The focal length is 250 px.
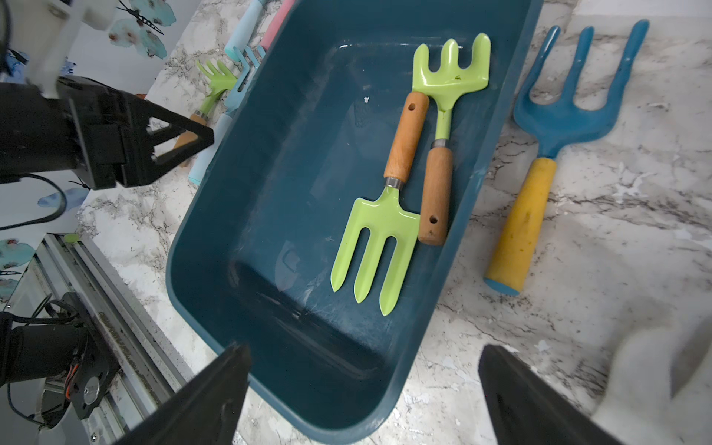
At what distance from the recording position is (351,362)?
216mm

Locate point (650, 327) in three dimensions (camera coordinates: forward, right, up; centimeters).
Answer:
(15.5, 18.3, -6.2)

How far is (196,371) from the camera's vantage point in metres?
0.285

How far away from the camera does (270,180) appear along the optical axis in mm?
303

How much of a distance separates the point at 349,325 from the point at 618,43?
1.063ft

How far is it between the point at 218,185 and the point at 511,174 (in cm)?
27.9

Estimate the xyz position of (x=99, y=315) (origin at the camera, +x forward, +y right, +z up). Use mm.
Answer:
(377, -391, -134)

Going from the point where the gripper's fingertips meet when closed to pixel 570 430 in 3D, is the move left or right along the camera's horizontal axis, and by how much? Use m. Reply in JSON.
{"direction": "right", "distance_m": 0.049}

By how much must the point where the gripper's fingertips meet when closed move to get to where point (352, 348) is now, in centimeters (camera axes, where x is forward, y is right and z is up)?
(12.6, -0.5, -5.5)

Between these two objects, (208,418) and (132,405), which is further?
(132,405)

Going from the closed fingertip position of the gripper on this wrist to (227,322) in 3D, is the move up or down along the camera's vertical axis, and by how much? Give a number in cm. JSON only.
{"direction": "down", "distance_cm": 3.4}

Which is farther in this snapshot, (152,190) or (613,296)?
(152,190)

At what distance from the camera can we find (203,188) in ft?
0.807

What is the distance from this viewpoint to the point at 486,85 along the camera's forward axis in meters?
0.225

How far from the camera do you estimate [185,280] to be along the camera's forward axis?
0.242 metres

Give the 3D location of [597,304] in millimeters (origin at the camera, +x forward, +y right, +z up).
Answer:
(172, 166, -54)

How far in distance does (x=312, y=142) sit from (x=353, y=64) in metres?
0.105

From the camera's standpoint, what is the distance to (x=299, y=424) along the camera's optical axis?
153 millimetres

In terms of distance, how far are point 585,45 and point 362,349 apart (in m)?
0.305

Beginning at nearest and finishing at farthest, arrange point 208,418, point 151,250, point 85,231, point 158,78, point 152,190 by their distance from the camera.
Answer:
point 208,418 < point 151,250 < point 152,190 < point 85,231 < point 158,78

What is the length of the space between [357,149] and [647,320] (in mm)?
256

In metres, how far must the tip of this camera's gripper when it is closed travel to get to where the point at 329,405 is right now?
0.104

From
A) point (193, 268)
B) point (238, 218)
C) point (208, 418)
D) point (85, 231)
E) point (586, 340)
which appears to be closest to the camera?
point (208, 418)

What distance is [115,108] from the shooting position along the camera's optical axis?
18.7 cm

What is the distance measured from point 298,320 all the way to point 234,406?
0.163m

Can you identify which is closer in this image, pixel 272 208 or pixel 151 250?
pixel 272 208

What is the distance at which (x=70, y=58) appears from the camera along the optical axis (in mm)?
464
